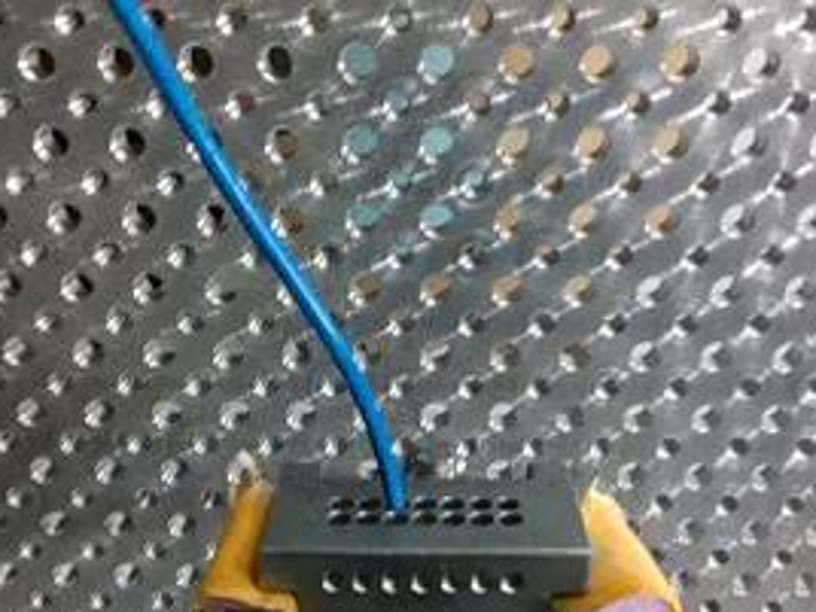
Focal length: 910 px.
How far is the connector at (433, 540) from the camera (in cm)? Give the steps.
Physical size ≈ 4.0 cm
Opposite edges: (263, 540), (589, 540)
Apparent size = 589 - 263 = 326 px
Distance = focal length * physical size / apparent size = 910 * 4.0 / 326 = 11.2 cm
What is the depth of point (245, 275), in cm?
25.6
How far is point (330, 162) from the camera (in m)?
0.242
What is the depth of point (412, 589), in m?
0.112
